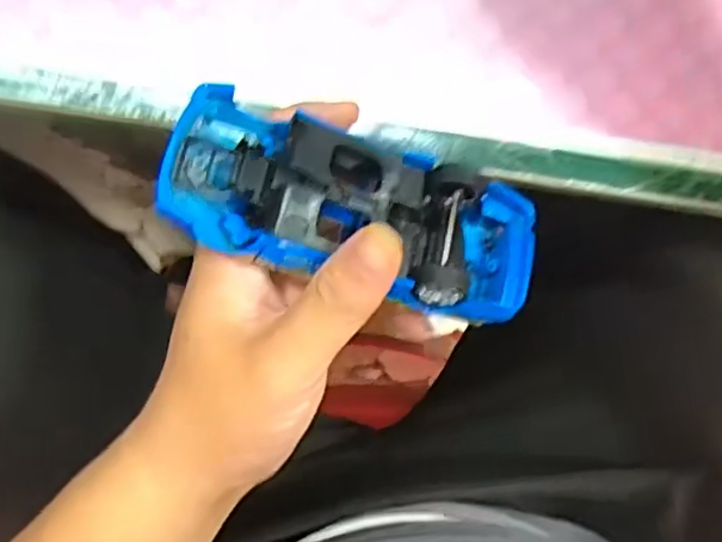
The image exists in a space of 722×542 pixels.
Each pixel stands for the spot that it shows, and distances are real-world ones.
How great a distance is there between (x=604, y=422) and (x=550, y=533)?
0.11m

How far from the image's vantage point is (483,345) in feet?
1.64

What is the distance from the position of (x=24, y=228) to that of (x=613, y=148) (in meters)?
0.34

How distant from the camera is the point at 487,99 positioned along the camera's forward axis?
1.044 ft

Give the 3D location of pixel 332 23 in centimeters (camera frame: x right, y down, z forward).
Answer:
(-1.2, -10.7, 31.3)

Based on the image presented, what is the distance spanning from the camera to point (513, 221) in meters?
0.28

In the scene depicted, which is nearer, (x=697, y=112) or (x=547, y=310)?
(x=697, y=112)

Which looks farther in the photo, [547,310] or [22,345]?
[547,310]

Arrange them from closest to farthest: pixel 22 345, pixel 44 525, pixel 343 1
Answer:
pixel 44 525
pixel 343 1
pixel 22 345

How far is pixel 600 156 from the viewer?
1.048ft

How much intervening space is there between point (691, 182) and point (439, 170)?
13.0 cm

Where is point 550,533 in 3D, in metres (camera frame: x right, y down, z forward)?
(0.098, 0.135, 0.374)

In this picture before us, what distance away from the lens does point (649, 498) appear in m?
0.38

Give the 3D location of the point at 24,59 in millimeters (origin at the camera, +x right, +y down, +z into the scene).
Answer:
(-144, -90, 310)

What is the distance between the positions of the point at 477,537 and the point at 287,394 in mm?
181

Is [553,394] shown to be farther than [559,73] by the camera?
Yes

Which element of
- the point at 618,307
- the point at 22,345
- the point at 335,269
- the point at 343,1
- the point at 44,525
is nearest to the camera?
the point at 335,269

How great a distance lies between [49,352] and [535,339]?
0.31 m

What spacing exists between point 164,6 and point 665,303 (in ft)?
1.10

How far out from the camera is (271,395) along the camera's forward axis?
0.774 feet

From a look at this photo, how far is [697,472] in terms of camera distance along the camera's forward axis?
40.7 centimetres

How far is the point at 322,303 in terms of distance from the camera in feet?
0.75

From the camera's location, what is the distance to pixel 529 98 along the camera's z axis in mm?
318
